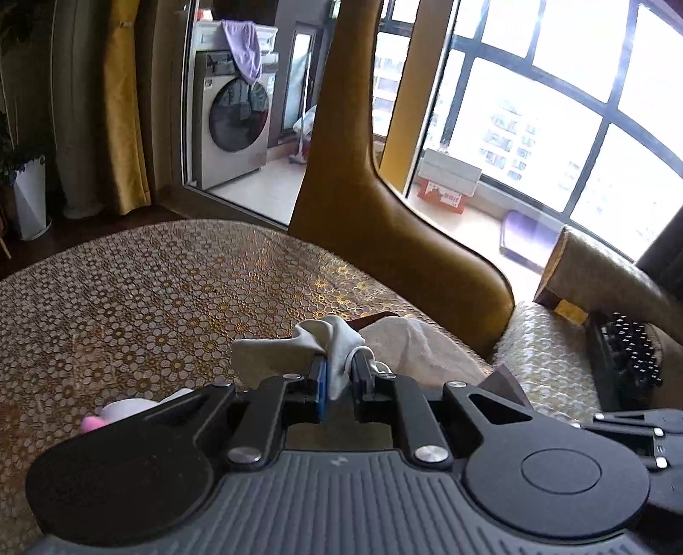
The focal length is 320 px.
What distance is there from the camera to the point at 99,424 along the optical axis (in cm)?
15.5

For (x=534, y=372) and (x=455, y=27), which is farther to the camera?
(x=455, y=27)

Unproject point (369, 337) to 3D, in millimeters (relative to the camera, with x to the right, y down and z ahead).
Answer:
(27, 47, 274)

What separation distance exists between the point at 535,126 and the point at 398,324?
7.266 ft

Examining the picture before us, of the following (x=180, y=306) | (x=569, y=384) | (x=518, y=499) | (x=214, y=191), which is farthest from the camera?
(x=214, y=191)

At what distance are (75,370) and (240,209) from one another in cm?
109.3

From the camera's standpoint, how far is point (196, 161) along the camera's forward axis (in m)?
1.470

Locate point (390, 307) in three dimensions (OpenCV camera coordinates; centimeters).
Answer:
(7.3, 3.5, 44.7)

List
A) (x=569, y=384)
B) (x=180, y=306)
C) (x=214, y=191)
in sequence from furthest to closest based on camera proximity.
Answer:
(x=214, y=191) → (x=569, y=384) → (x=180, y=306)

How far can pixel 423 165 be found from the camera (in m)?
1.934

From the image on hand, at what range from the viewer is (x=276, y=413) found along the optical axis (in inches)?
2.83

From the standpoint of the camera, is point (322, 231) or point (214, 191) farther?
point (214, 191)

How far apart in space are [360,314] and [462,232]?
1.590 metres

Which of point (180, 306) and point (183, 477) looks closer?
point (183, 477)

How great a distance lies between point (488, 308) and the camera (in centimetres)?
65.3

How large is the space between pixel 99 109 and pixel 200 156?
621mm

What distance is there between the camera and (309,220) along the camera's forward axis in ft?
2.602

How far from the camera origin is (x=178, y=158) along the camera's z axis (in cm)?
128.3

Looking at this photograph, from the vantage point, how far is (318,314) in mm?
415

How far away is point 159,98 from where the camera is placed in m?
1.070

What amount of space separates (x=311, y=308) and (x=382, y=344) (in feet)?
0.573

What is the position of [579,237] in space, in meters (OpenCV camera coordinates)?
(0.522, -0.098, 0.542)

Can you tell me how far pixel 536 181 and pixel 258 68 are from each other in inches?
77.32
